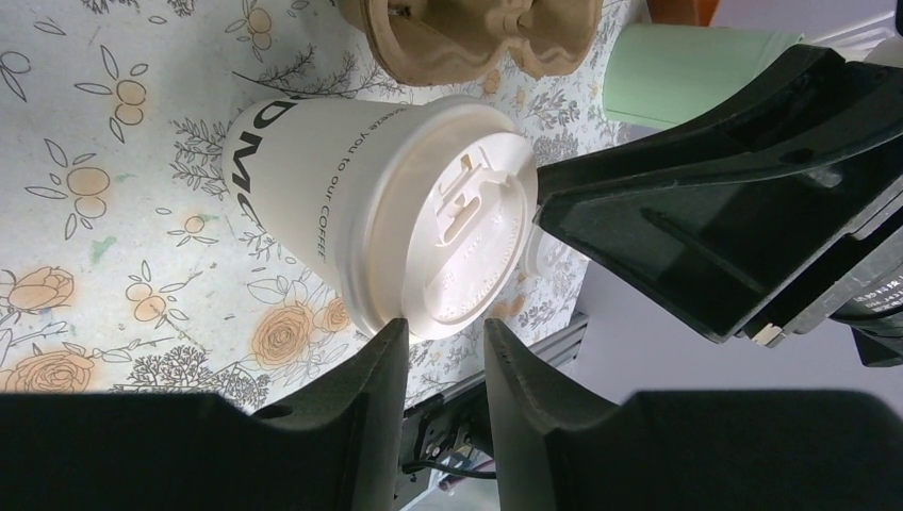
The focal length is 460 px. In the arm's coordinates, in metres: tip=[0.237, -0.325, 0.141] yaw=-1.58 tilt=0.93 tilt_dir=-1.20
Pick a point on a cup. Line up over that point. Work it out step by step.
Cup: pixel (387, 186)
Going straight down, the gripper lands at: (428, 308)
Error right in the image ≈ -0.003 m
Error up in the image ≈ 0.041 m
Image right, in the arm's axes = (cos(yaw), sin(yaw)) = (cos(-1.58), sin(-1.58)) = (-0.009, -1.000)
Image up, in the arm's axes = (-sin(yaw), cos(yaw)) = (1.000, -0.009)
Move = error right · image right + error up · image up = -0.003 · (-0.009, -1.000) + 0.041 · (1.000, -0.009) = (0.041, 0.003) m
New position = tip + move = (0.237, -0.325) + (0.041, 0.003) = (0.278, -0.322) m
Length of the move = √(0.041² + 0.003²) = 0.041 m
Lined up already (within 0.02 m)? 0.041 ≥ 0.02, so no
